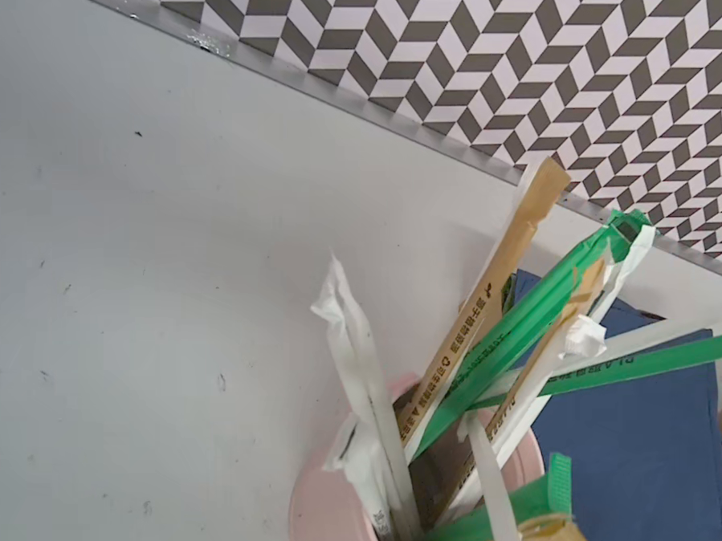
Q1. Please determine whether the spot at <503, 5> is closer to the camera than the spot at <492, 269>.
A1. Nope.

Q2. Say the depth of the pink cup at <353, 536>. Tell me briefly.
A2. The depth of the pink cup at <353, 536> is 0.236 m.

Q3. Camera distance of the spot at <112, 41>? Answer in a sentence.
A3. The spot at <112, 41> has a depth from the camera of 0.423 m.

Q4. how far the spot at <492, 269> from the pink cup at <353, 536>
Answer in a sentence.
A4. Going straight from the spot at <492, 269> to the pink cup at <353, 536> covers 0.123 m.

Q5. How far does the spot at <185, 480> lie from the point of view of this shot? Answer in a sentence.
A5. Measured from the camera, the spot at <185, 480> is 0.317 m away.

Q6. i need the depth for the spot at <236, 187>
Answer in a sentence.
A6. The camera's distance to the spot at <236, 187> comes out to 0.409 m.

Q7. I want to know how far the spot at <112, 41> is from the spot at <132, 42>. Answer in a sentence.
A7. The distance of the spot at <112, 41> from the spot at <132, 42> is about 0.012 m.

